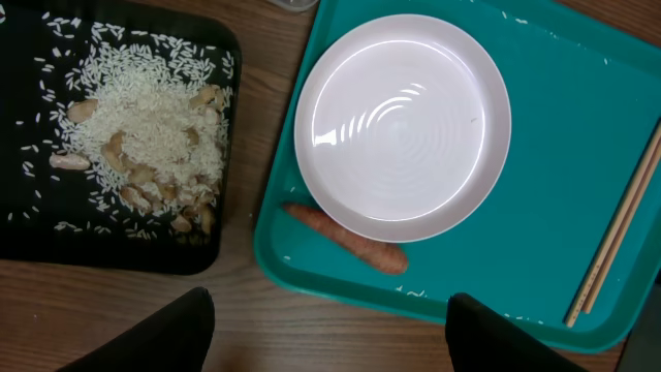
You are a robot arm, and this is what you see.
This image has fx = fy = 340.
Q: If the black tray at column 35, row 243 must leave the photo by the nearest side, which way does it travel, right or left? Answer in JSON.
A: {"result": "left"}
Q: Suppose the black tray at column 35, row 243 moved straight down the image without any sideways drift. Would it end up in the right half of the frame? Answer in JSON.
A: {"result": "no"}
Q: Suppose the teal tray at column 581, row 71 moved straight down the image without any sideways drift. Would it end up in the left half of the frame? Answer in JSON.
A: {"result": "no"}
